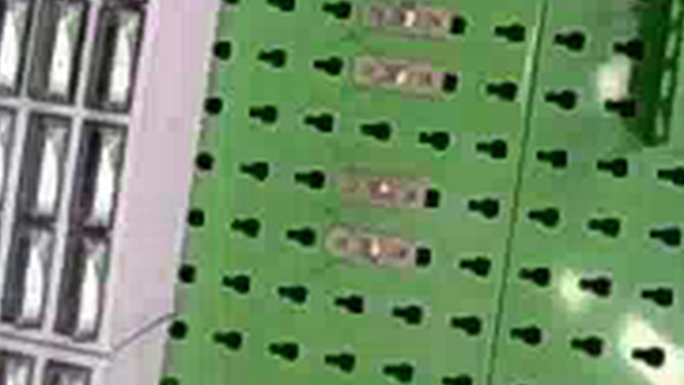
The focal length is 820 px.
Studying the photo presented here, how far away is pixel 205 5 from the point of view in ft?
2.179

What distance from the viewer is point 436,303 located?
0.700 metres

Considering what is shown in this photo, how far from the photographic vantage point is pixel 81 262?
1.887 ft

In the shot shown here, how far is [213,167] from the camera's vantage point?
715 millimetres

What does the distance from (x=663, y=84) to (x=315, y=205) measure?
0.979 feet

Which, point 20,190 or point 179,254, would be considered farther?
point 179,254

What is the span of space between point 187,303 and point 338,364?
14.1 cm

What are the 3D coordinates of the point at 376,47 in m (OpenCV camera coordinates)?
(0.029, -0.126, 0.695)

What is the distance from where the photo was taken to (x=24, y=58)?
1.858ft

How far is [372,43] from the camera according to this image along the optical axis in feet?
2.280

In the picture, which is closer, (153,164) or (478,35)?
(153,164)

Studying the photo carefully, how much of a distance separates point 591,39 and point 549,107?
6.7 centimetres

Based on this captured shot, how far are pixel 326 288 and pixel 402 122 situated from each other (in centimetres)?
15.6

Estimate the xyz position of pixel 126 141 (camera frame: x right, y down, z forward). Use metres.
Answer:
(-0.150, -0.036, 0.565)

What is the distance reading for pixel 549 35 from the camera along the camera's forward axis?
2.228 feet

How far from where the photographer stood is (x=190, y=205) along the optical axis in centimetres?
71.9

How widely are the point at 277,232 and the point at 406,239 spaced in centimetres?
11.1

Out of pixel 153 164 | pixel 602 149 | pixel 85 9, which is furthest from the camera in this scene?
pixel 602 149

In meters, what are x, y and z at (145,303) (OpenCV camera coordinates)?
(-0.153, 0.086, 0.645)

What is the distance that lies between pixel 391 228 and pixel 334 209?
0.167ft

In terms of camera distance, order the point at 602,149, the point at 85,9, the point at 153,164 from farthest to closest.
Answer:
the point at 602,149, the point at 153,164, the point at 85,9

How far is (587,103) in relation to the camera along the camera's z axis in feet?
2.226
